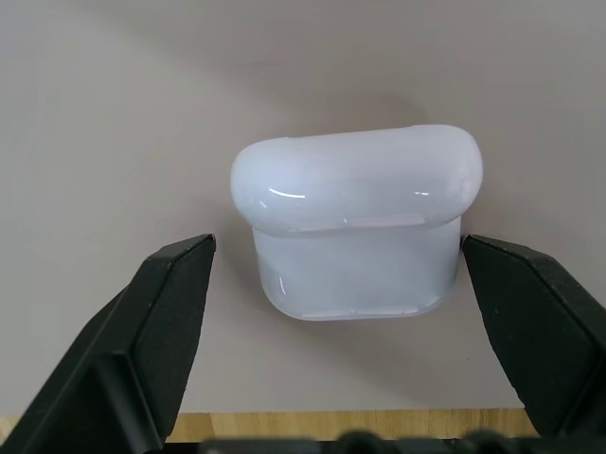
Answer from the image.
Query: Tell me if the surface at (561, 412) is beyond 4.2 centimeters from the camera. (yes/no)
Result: yes
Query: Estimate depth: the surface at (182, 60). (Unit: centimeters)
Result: 9.1 centimeters from the camera.
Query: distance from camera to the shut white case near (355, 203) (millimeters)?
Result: That's 73 millimeters.
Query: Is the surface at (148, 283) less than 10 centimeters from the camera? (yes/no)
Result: yes
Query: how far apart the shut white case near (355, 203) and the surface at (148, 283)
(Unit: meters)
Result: Just about 0.042 meters.
